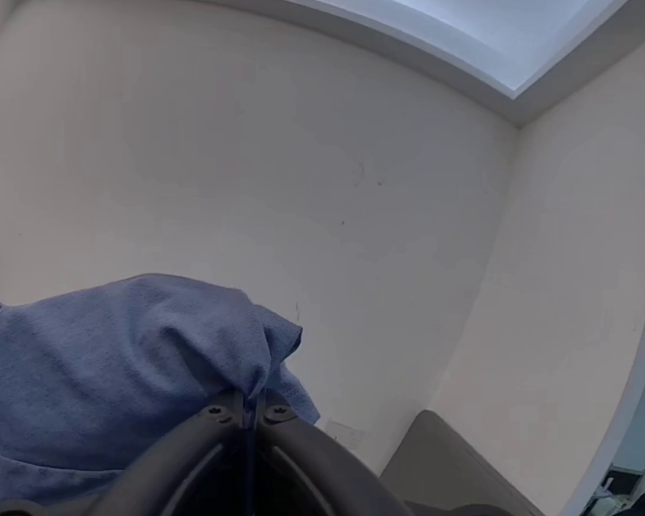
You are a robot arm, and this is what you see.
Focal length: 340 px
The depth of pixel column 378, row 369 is 131.7 centimeters.
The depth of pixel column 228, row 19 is 131.9 centimeters.
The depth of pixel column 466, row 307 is 137.0 centimeters.
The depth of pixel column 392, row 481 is 114.8 centimeters.
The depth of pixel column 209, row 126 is 128.7 centimeters.
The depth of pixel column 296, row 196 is 131.3 centimeters.
